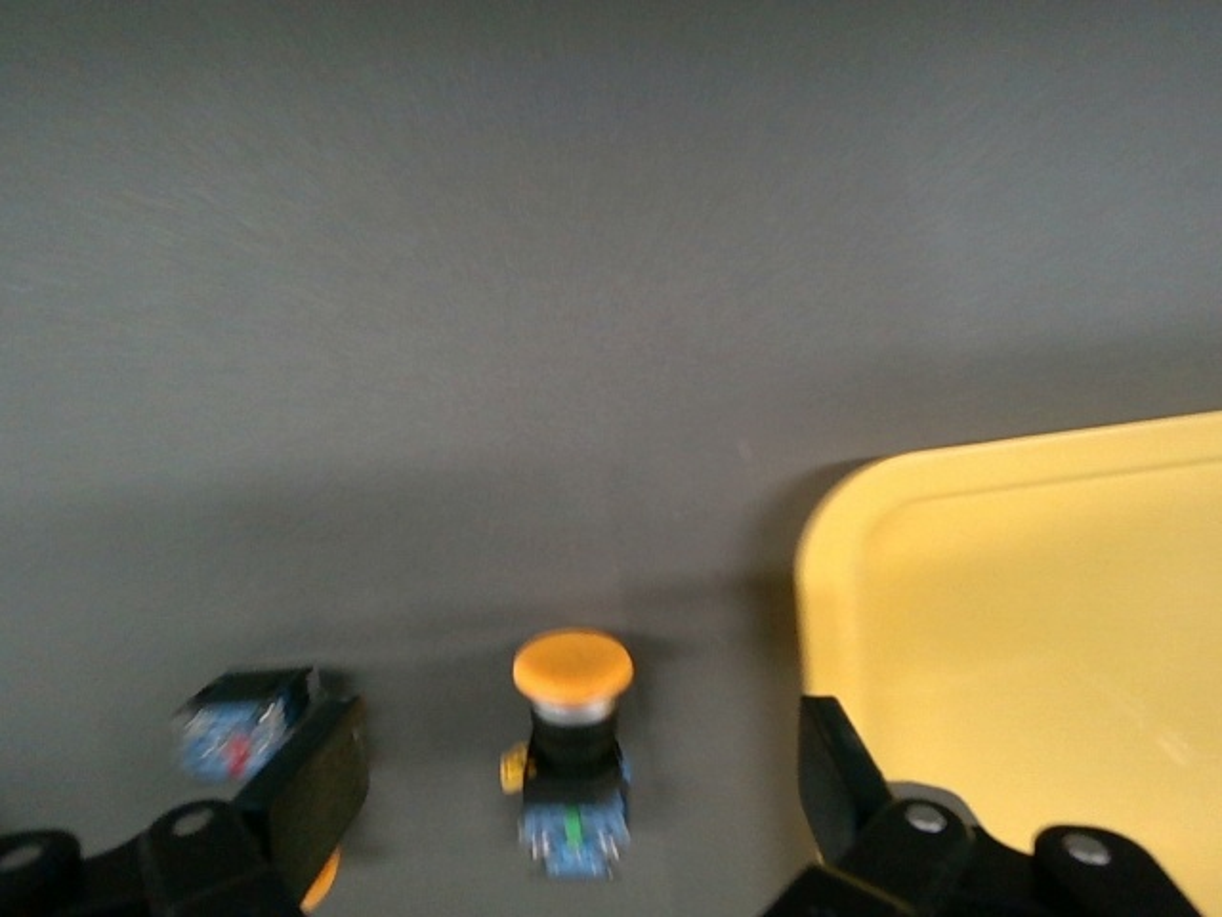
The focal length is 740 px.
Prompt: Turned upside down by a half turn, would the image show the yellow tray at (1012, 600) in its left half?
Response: yes

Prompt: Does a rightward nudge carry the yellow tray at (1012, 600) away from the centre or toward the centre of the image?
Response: away from the centre

